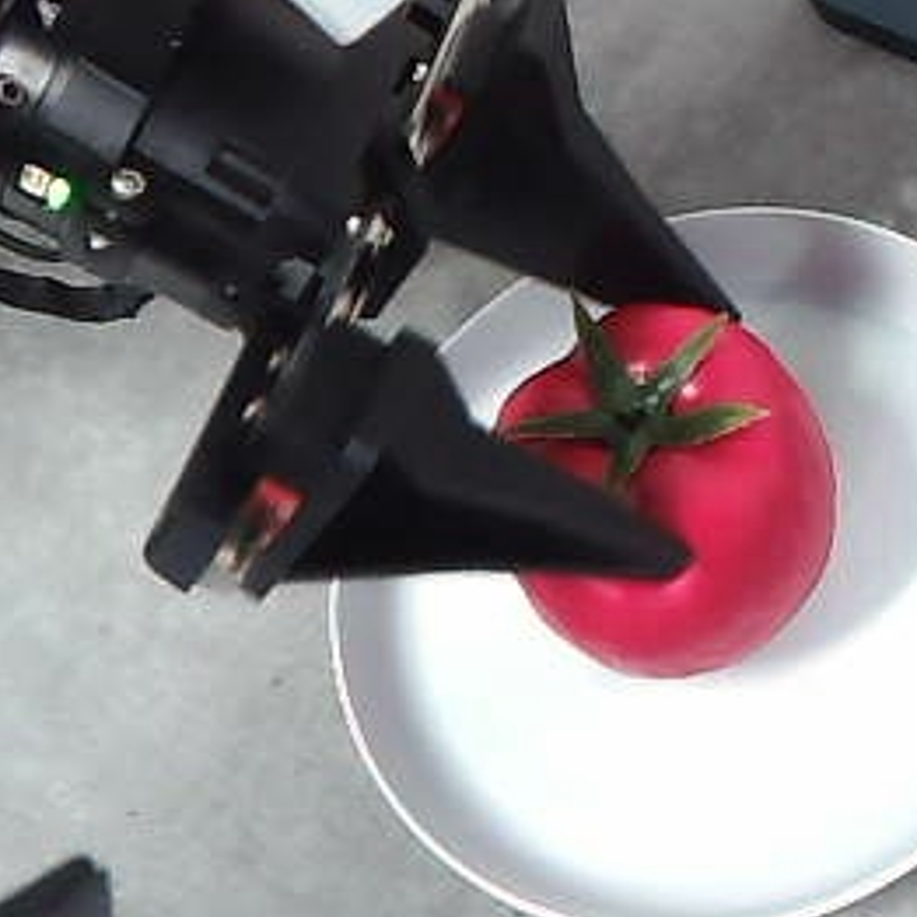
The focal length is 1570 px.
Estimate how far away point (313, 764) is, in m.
0.402
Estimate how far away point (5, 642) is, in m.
0.452
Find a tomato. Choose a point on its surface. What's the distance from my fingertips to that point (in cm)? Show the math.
Where the fingertips would meet: at (586, 903), depth ~ 12.3 cm
Tomato: at (722, 512), depth ~ 32.8 cm
Ahead = object depth - fingertip depth = 32.8 - 12.3 = 20.5 cm
Right of the fingertips ~ 3.0 cm
Down from the fingertips ~ -3.2 cm
Distance = sqrt(ahead**2 + right**2 + down**2) = sqrt(20.5**2 + 3.0**2 + (-3.2)**2) = 21.0 cm
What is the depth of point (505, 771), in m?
0.379
